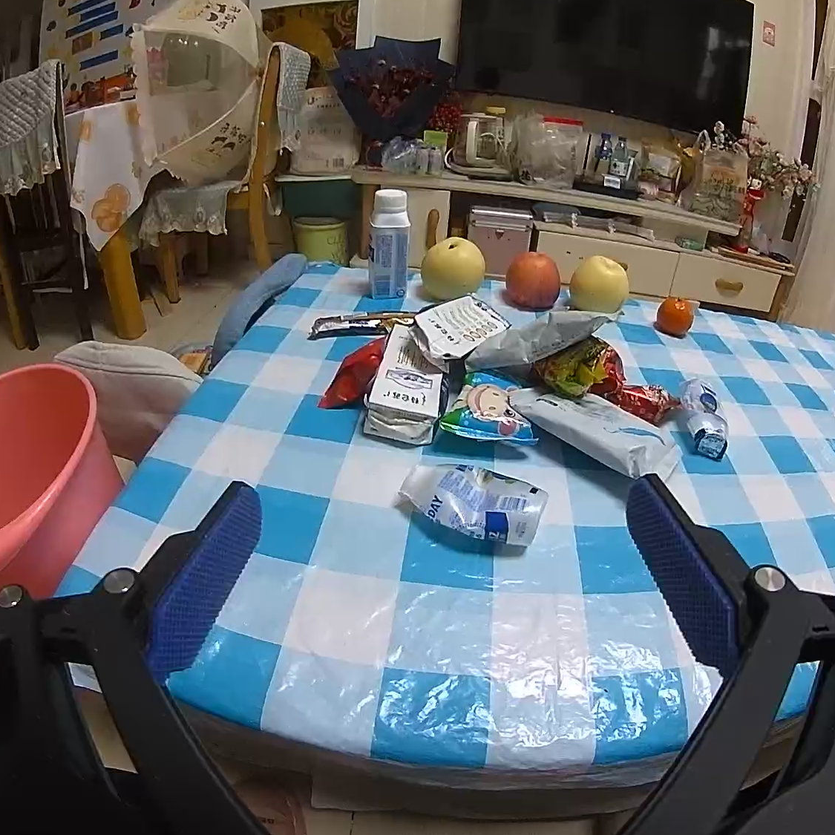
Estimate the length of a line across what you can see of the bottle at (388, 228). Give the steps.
Real size ≈ 13.7 cm
Opposite edges: (387, 297), (390, 188)
Apparent size = √((390 - 387)² + (297 - 188)²) = 109 px
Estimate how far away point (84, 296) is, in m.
1.145
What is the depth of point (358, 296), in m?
0.579
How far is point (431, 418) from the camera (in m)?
0.339
